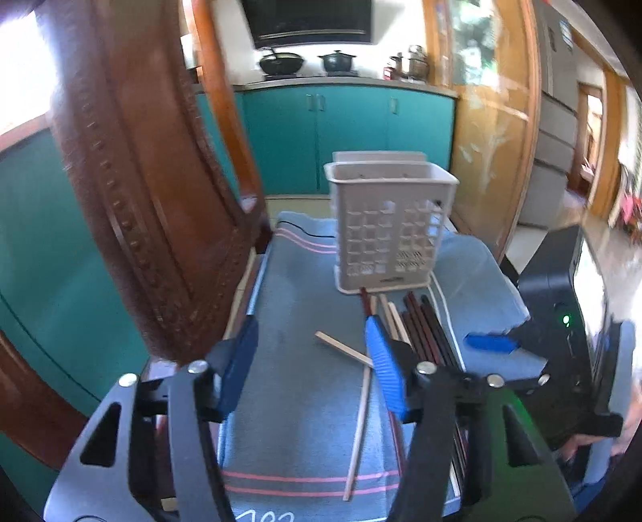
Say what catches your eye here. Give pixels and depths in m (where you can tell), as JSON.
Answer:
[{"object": "blue towel", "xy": [297, 422], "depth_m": 0.162}, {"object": "glass-panelled door", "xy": [490, 133]}, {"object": "white perforated utensil basket", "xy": [389, 229], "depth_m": 0.236}]

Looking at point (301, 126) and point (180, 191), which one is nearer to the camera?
point (180, 191)

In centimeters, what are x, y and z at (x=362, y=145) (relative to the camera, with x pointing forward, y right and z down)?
(129.8, 29.6, -65.9)

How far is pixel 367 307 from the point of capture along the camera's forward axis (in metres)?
0.26

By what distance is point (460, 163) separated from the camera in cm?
119.1

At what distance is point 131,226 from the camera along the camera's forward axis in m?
0.11

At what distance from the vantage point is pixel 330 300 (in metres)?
0.27

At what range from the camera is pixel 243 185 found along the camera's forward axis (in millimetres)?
325

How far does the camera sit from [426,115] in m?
1.13

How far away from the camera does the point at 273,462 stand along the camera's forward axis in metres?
0.13

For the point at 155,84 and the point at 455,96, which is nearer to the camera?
the point at 155,84

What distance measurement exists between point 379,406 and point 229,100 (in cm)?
37.3

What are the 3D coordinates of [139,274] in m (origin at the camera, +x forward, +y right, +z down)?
(0.116, -0.097, 0.009)

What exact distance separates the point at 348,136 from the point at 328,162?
7.70 inches

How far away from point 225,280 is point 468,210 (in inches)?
53.64

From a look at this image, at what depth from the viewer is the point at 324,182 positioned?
1.46 metres

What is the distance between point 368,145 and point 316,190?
1.399 ft

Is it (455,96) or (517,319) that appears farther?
(455,96)
